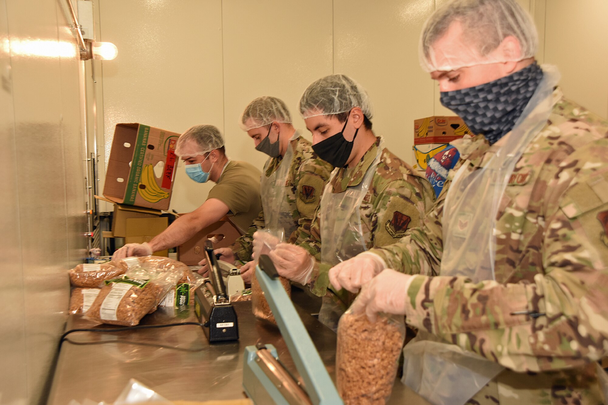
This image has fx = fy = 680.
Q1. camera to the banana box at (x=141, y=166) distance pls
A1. Somewhere near 11 ft.

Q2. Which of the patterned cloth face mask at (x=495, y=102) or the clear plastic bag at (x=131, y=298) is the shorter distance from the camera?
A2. The closer one is the patterned cloth face mask.

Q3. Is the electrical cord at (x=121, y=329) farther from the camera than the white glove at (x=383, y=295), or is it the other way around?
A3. The electrical cord is the farther one.

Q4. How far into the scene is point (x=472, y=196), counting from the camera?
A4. Roughly 5 ft from the viewpoint.

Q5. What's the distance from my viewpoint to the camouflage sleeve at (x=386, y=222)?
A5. 7 ft or so.

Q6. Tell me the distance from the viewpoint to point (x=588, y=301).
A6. Somewhere near 4 ft.

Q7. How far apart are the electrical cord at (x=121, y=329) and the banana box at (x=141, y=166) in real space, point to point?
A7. 5 ft or so.

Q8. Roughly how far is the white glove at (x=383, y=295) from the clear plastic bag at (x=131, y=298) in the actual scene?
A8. Looks like 3 ft.

